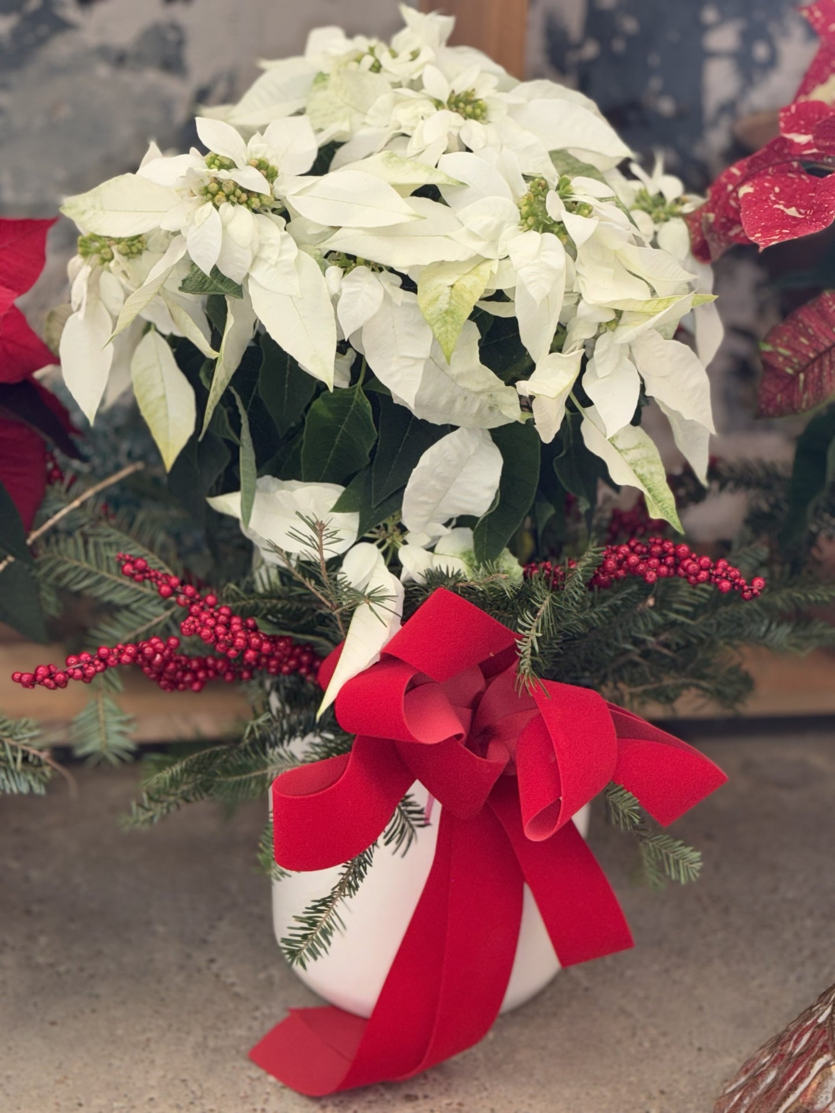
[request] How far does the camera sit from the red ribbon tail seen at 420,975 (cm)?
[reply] approx. 85.5 cm
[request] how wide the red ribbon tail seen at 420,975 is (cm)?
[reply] approx. 6.5 cm
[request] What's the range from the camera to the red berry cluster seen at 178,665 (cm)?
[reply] approx. 85.5 cm
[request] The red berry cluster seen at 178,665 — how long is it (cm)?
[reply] approx. 16.1 cm
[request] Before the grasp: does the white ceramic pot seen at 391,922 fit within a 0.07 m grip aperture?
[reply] nope
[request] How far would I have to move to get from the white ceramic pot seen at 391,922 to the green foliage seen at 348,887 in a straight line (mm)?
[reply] approx. 78 mm
